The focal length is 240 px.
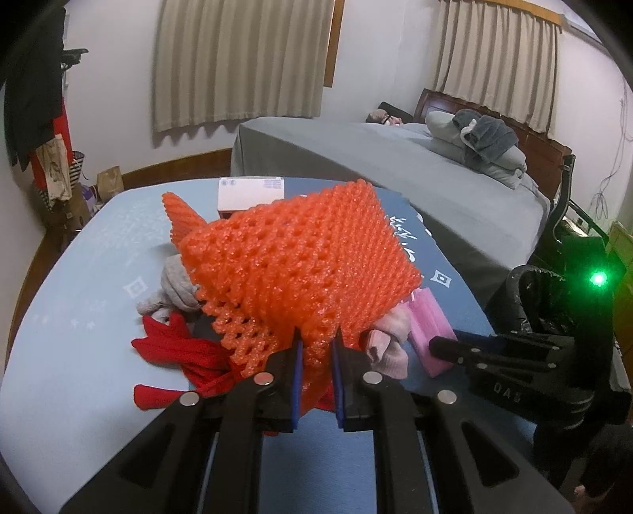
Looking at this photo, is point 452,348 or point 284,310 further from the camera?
point 452,348

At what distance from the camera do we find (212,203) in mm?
335

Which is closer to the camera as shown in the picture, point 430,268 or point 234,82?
point 430,268

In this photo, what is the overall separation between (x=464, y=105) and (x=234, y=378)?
2.859 m

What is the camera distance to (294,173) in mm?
1035

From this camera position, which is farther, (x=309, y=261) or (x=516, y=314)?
(x=516, y=314)

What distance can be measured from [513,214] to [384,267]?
2.964 ft

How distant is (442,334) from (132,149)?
2.159 meters

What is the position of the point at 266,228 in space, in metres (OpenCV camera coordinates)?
(-0.024, -0.019, 0.111)

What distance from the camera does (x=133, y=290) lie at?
0.196 m

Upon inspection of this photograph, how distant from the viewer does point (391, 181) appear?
2.276 feet

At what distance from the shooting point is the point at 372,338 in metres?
0.154

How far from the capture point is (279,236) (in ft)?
0.366

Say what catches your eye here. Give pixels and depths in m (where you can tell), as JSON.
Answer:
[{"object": "orange foam fruit net", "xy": [301, 253]}, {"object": "blue-clothed table", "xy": [79, 277]}, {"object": "grey bed", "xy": [396, 166], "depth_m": 0.790}, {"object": "grey cloth", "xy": [174, 285], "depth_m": 0.152}, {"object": "white box", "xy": [249, 194], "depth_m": 0.182}]

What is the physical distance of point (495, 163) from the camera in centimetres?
106.8

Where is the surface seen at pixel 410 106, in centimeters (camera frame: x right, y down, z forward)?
(114.0, -196.4, 228.2)

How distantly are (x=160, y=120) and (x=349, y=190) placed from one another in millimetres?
1965

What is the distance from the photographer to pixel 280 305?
0.344ft
